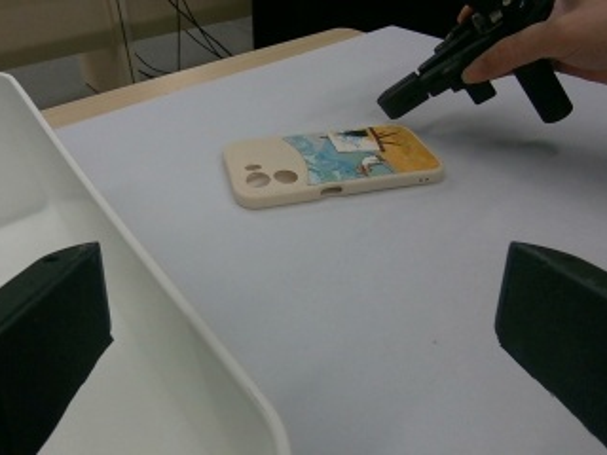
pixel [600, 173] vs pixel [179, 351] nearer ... pixel [179, 351]
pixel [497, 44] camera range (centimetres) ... 32
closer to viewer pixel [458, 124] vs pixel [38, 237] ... pixel [38, 237]
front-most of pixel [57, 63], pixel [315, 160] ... pixel [315, 160]
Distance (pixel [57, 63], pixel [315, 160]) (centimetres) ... 242
